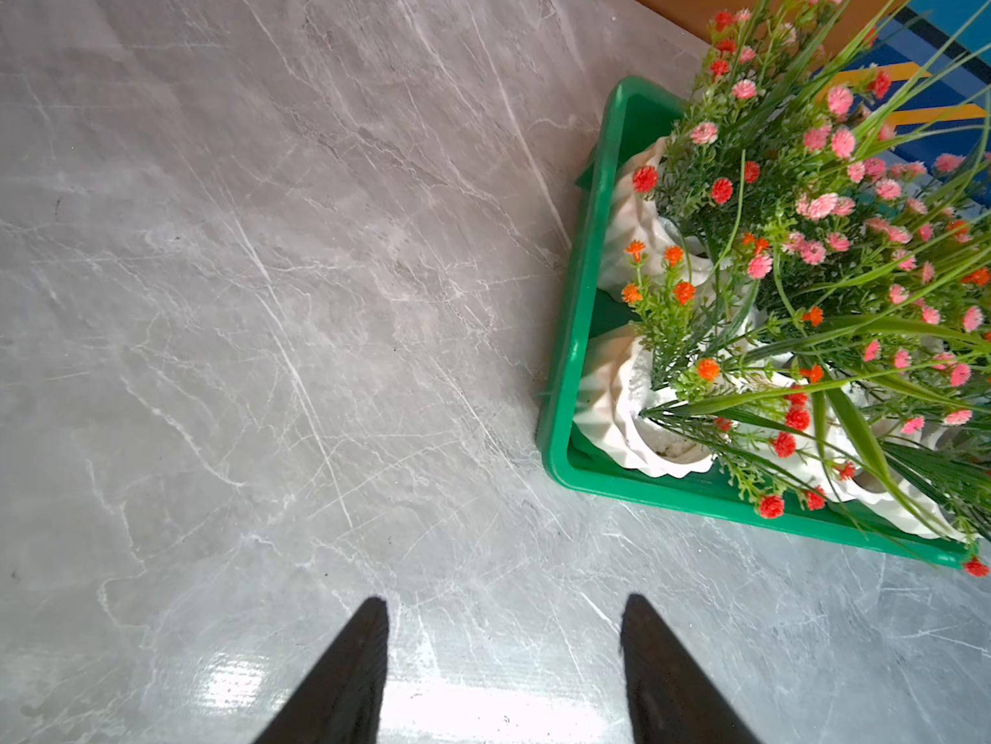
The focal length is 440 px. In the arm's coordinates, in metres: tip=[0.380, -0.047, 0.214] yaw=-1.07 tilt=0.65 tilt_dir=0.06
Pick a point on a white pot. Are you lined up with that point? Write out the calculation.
White pot: pixel (615, 389)
Spot straight below the gripper: (413, 491)
Offset right in the image ≈ 0.101 m
Offset up in the image ≈ 0.058 m
Image right, in the arm's axes = (cos(yaw), sin(yaw)) = (cos(-1.07), sin(-1.07)) = (0.480, -0.877)
Image up, in the arm's axes = (-sin(yaw), cos(yaw)) = (0.877, 0.480)
Move = offset right × image right + offset up × image up = 0.101 × (0.480, -0.877) + 0.058 × (0.877, 0.480) = (0.099, -0.061) m
Goal = tip + move = (0.380, -0.047) + (0.099, -0.061) = (0.479, -0.108) m
Length of the move = √(0.099² + (-0.061)²) = 0.116 m
Lined up (within 0.02 m)? 0.116 ≥ 0.02, so no
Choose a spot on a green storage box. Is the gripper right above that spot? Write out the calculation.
Green storage box: pixel (641, 112)
Spot straight below the gripper: (413, 491)
Offset right in the image ≈ 0.137 m
Offset up in the image ≈ 0.234 m
Image right, in the arm's axes = (cos(yaw), sin(yaw)) = (cos(-1.07), sin(-1.07)) = (0.480, -0.877)
Image up, in the arm's axes = (-sin(yaw), cos(yaw)) = (0.877, 0.480)
Move = offset right × image right + offset up × image up = 0.137 × (0.480, -0.877) + 0.234 × (0.877, 0.480) = (0.271, -0.008) m
Goal = tip + move = (0.380, -0.047) + (0.271, -0.008) = (0.651, -0.055) m
Length of the move = √(0.271² + (-0.008)²) = 0.271 m
Lined up (within 0.02 m)? 0.271 ≥ 0.02, so no
